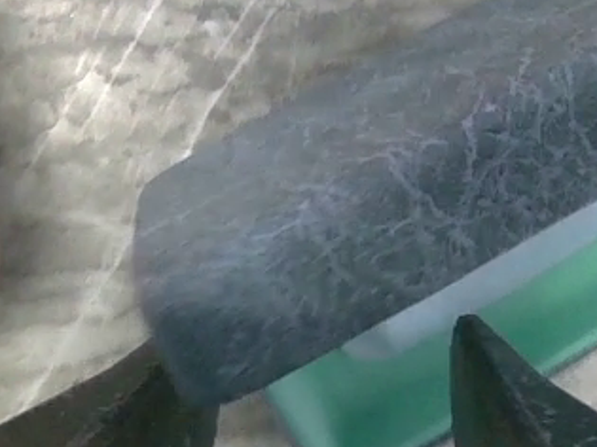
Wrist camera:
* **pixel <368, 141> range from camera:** 10.0 centimetres
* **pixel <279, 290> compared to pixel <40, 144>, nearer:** Pixel <279, 290>
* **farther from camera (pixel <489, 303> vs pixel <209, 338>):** Pixel <489, 303>
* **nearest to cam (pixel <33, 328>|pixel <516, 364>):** Pixel <516, 364>
